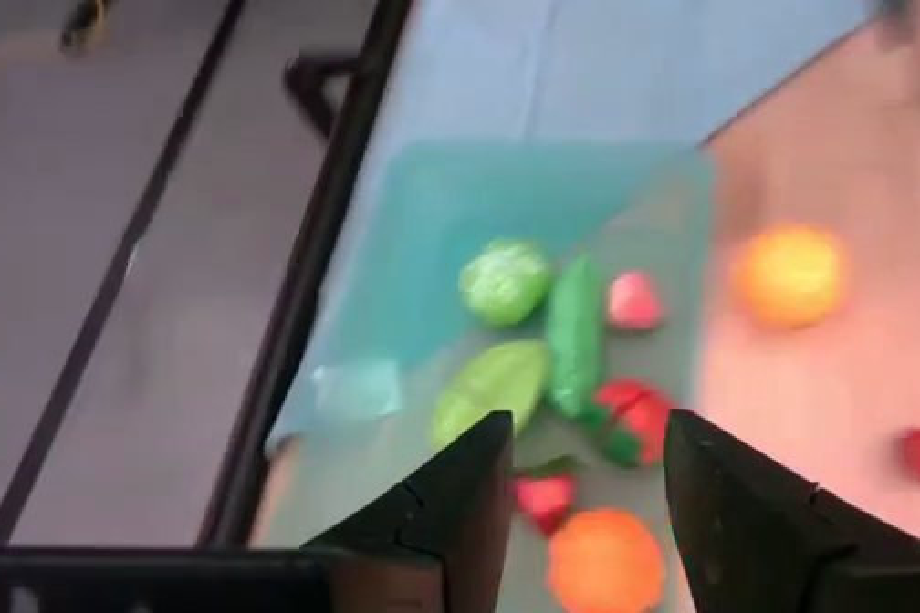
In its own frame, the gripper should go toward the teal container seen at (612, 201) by 34 mm to the right and 8 mm up.
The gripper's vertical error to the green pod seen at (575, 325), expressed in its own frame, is 50 mm down.
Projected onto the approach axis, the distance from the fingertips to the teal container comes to 275 mm.
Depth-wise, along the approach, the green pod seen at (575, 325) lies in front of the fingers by 209 mm.
